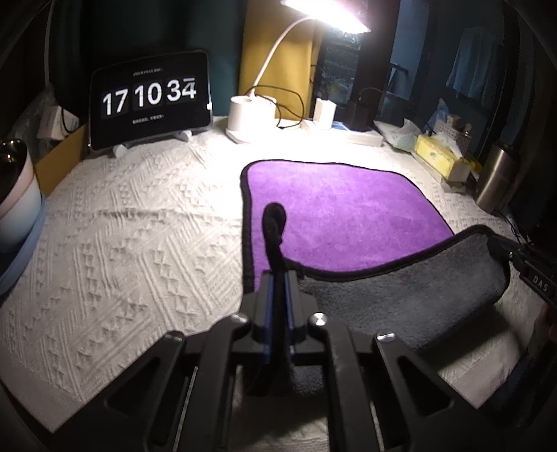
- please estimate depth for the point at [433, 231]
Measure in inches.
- 9.5 in or so.
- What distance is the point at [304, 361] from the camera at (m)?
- Its depth is about 0.061 m.
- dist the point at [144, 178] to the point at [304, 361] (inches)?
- About 11.6 in, straight-line.
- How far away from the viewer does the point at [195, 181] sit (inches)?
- The depth is 10.3 in.
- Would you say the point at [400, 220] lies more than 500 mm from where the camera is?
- No
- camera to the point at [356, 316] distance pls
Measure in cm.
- 11.5 cm.
